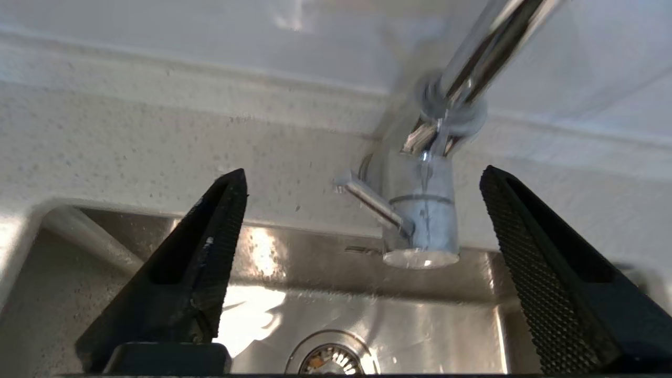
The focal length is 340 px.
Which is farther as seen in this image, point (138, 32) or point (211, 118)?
point (211, 118)

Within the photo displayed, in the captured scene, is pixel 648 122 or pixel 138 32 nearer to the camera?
pixel 138 32

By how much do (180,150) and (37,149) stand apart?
0.105 m

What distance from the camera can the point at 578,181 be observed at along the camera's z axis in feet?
1.244

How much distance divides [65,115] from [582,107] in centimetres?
45.2

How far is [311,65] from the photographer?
0.264m

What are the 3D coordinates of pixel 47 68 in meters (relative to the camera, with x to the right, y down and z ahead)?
(-0.227, -0.098, 0.266)

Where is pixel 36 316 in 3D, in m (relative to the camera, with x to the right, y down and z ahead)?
(-0.227, 0.093, 0.256)

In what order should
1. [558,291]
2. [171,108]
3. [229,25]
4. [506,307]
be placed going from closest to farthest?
[558,291], [229,25], [171,108], [506,307]

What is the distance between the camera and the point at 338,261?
1.244 feet

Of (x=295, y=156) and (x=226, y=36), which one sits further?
(x=295, y=156)

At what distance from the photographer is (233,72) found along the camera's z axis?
274 mm

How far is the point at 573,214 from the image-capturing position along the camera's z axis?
14.11 inches

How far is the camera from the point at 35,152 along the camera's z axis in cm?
26.6

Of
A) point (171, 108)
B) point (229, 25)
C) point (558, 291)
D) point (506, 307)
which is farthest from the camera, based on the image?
point (506, 307)

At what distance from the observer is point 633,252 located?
1.153 feet

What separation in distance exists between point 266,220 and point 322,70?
13.0cm

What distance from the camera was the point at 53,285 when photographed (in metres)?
0.270

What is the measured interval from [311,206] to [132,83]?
0.589ft

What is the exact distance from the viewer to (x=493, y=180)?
119mm

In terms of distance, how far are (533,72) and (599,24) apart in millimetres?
49

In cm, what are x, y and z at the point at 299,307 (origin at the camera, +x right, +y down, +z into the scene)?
(-5.1, 15.8, 47.2)
